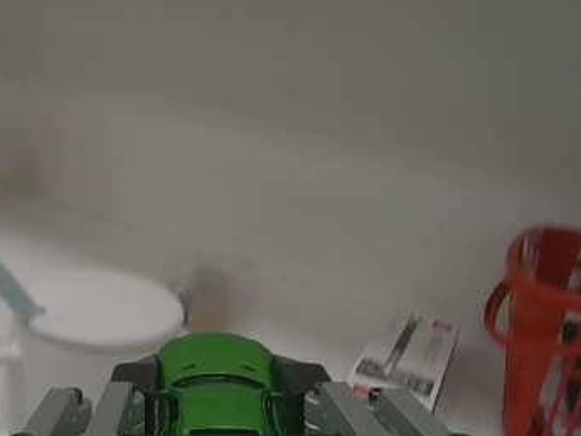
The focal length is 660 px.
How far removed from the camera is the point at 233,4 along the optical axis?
63.0cm

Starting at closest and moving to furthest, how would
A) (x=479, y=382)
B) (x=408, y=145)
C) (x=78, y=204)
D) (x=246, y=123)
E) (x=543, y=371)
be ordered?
(x=543, y=371) → (x=479, y=382) → (x=408, y=145) → (x=246, y=123) → (x=78, y=204)

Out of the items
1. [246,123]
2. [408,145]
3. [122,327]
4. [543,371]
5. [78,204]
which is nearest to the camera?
[122,327]

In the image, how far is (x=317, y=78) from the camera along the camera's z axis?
0.611 metres

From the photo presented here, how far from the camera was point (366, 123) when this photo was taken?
0.601 meters

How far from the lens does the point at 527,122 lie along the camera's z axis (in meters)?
0.551

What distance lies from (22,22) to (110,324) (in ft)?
1.881

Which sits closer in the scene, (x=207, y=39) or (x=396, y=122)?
(x=396, y=122)

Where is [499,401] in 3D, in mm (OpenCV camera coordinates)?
(148, 132, 500)

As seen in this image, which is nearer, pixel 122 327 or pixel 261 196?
pixel 122 327

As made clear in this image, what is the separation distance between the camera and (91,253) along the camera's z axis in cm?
63.6

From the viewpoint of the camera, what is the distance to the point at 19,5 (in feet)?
2.430

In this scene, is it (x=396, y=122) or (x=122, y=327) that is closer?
(x=122, y=327)

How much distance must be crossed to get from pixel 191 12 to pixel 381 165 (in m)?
0.241

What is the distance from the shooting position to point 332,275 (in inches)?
25.29

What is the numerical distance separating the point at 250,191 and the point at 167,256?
0.355ft

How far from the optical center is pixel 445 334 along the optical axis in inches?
21.43

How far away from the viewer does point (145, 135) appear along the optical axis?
0.699 meters

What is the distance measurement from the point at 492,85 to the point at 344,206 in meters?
0.161

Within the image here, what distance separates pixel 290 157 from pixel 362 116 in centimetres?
7.9

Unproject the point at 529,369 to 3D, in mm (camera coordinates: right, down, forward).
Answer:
(140, 90, 416)

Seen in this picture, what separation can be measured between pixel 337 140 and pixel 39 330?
1.257ft

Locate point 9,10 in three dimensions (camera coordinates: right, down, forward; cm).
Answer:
(-33.4, -24.9, 74.8)
